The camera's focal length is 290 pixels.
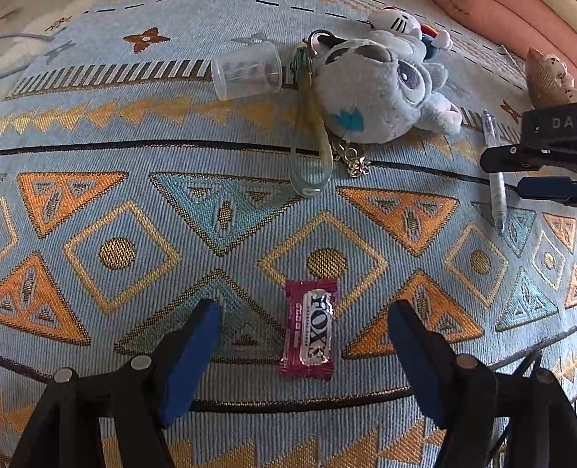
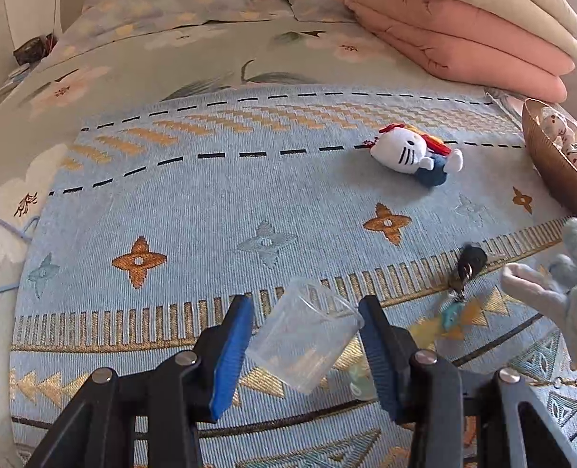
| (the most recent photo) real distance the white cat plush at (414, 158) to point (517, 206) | 0.148 meters |
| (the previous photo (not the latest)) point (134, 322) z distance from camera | 0.109 meters |
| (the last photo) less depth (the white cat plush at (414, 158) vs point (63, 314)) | point (63, 314) |
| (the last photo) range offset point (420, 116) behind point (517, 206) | 0.092 meters |
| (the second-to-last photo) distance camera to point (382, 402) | 0.110 meters |
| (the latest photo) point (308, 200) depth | 0.244 meters |
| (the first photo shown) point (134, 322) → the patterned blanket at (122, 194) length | 0.064 meters |
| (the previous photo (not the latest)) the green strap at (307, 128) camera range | 0.162 meters |
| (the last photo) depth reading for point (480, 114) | 0.383 meters |
